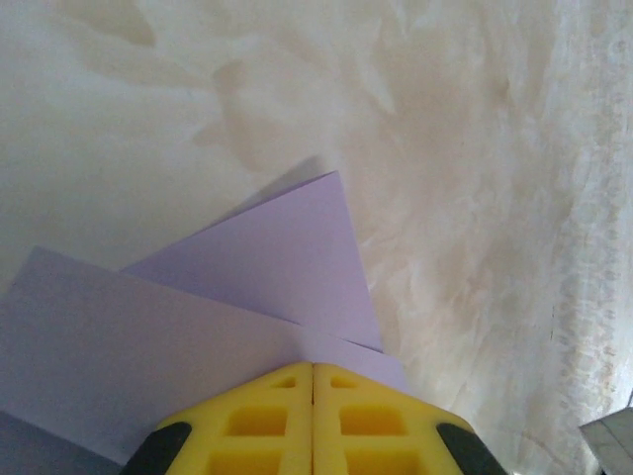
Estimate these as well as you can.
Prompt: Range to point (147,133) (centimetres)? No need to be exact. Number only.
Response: 7

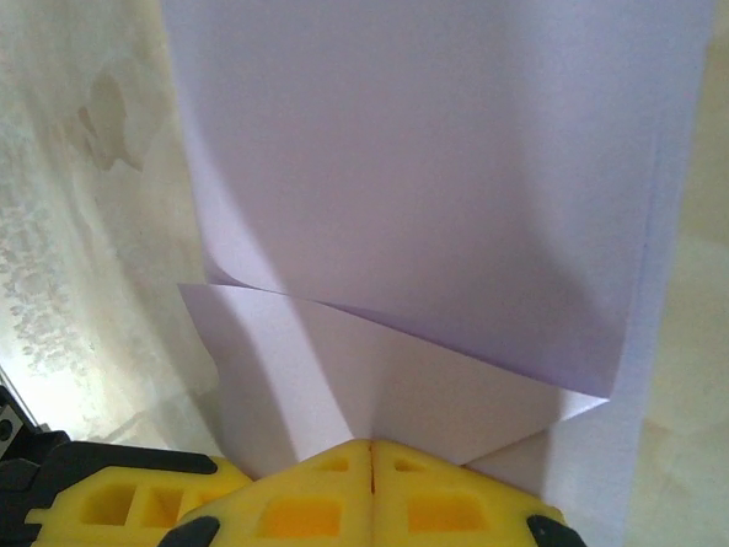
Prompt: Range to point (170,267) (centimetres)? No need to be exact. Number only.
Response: 14

